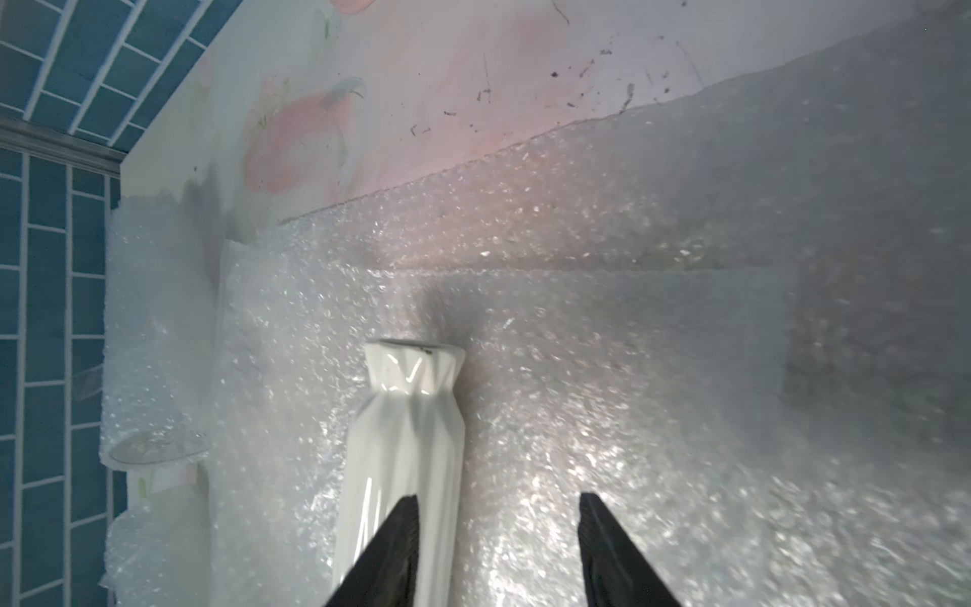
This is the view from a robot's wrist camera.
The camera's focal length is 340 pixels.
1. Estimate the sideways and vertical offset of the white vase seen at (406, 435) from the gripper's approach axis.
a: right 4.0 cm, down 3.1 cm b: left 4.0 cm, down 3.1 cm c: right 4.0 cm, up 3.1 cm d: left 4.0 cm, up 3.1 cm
b
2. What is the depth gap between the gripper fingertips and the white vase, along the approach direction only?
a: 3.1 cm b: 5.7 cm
b
